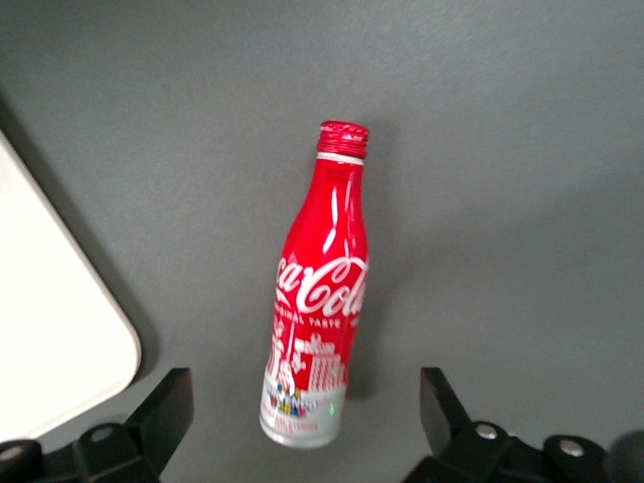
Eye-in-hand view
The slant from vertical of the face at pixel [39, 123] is 90 degrees.
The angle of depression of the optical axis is 80 degrees.
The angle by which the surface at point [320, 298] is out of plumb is 87 degrees.
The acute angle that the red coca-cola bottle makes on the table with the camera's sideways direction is 81 degrees.
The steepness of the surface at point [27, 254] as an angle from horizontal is 1 degree.
